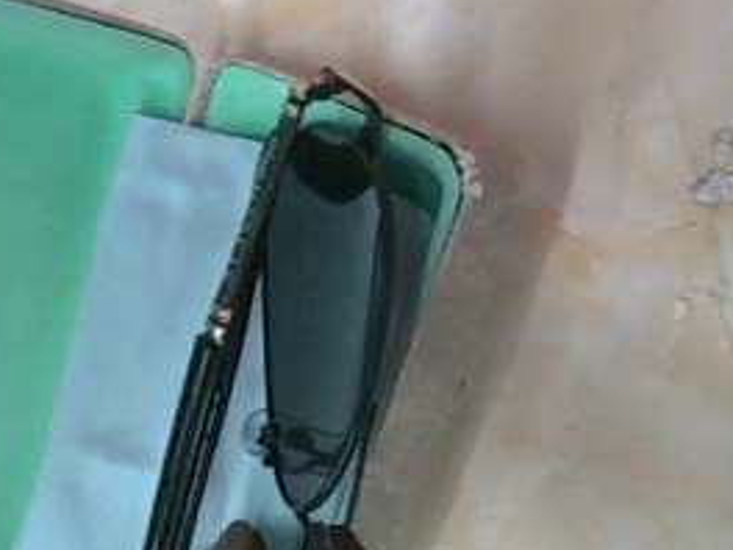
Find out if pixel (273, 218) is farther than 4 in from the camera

yes

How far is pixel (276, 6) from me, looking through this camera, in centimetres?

21.4 cm

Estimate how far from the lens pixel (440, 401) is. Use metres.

0.197 m

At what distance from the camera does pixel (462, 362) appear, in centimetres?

19.6 cm

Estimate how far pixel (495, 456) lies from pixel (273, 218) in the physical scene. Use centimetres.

5.9 cm

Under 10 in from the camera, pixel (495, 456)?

yes

